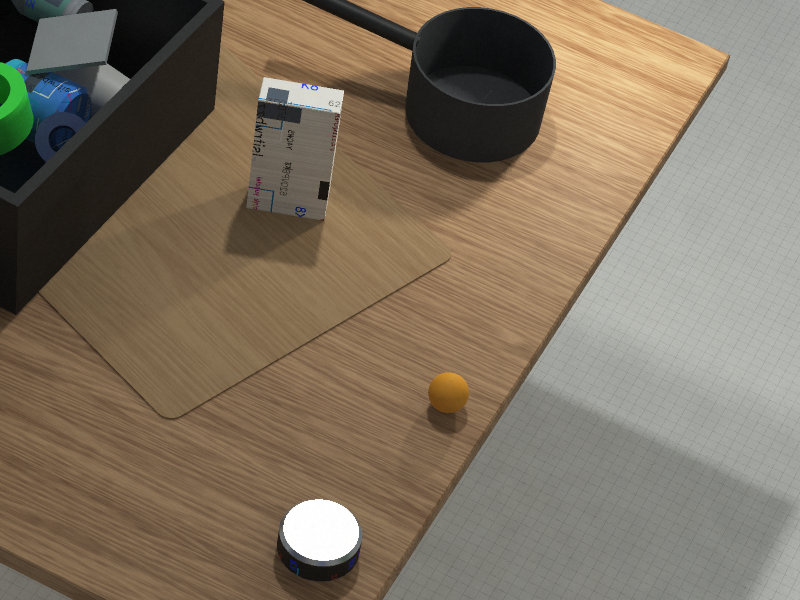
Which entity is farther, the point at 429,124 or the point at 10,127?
the point at 429,124

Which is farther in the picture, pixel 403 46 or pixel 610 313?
pixel 610 313

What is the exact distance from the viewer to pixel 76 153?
276.2cm

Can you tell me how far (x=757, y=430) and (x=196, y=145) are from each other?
3.982 ft

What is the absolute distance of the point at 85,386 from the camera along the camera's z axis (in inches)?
108.81

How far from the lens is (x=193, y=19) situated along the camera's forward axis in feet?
9.559

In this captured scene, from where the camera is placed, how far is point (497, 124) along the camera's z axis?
9.898 feet

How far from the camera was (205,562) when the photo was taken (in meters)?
2.630

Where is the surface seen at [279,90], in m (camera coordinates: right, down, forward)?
(-0.132, -0.230, 2.851)

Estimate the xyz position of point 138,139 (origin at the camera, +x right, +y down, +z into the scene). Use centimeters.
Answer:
(-29.2, -17.9, 289.8)

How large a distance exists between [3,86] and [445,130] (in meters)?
0.521

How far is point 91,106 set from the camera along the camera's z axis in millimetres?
2966

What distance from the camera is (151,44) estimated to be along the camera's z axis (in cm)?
302.9

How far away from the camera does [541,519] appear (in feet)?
12.198

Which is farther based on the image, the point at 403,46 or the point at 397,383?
the point at 403,46

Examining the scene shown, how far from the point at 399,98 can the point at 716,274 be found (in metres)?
1.106

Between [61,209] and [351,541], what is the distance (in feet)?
1.623

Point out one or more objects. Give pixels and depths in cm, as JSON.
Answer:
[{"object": "pot", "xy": [469, 78], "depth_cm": 315.3}, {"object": "ball", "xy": [448, 392], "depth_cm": 276.8}]
